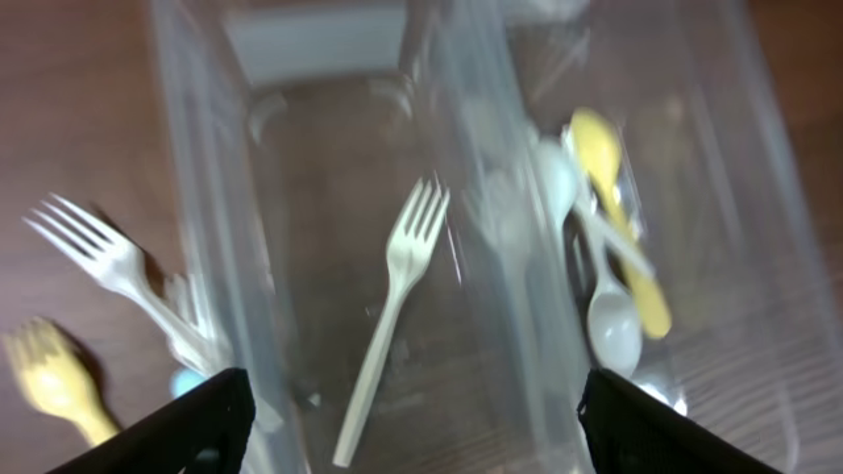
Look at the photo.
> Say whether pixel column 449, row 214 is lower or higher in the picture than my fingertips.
higher
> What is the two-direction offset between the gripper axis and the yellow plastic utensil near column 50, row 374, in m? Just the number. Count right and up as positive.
[-0.193, -0.089]
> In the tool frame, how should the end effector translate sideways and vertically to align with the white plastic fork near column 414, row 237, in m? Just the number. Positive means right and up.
[-0.005, -0.046]
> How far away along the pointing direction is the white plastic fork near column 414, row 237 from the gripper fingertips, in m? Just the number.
0.171
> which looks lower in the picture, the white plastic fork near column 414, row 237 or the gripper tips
the gripper tips
